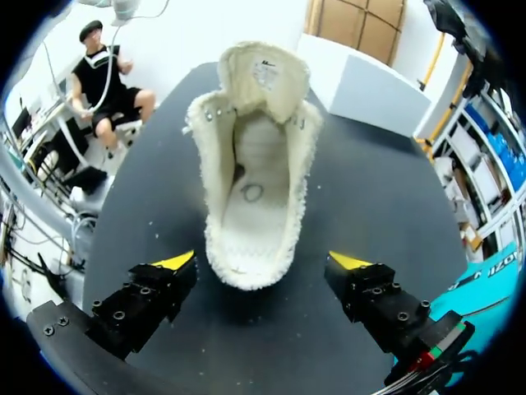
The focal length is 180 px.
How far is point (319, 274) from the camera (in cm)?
14.9
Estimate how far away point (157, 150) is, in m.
0.220
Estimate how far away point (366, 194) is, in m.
0.210
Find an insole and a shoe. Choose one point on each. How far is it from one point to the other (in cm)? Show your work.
Insole: at (255, 218), depth ≈ 16.3 cm
Shoe: at (243, 188), depth ≈ 18.2 cm
Gap in the image plane ≈ 3.1 cm
Depth gap = 18.2 - 16.3 = 1.9 cm
Straight-line distance = sqrt(gap in the image plane^2 + depth gap^2) = sqrt(3.1^2 + 1.9^2) = 3.6 cm
